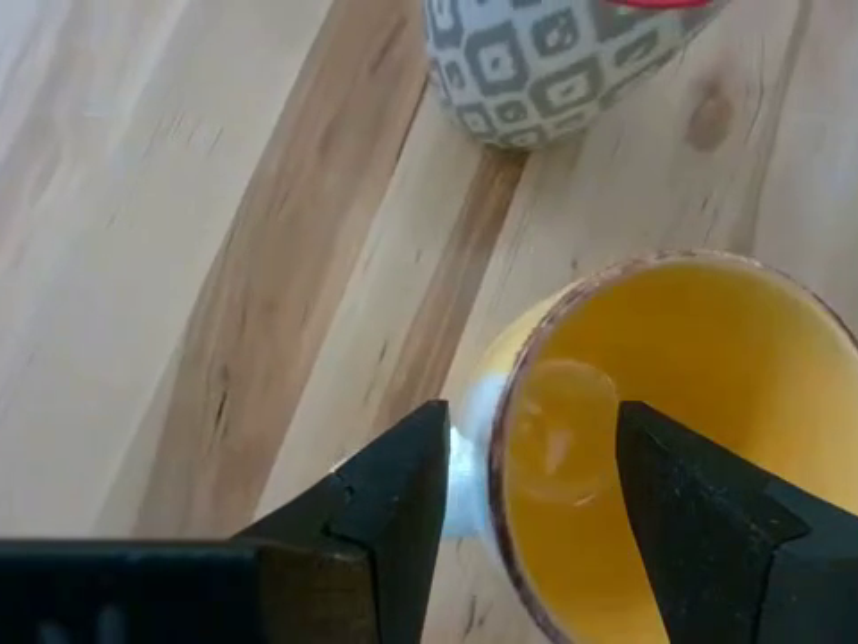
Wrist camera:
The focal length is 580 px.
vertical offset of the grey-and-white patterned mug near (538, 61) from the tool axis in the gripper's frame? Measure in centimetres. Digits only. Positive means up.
7
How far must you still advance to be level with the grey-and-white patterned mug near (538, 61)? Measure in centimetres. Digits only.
6
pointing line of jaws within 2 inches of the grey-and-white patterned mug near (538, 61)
no
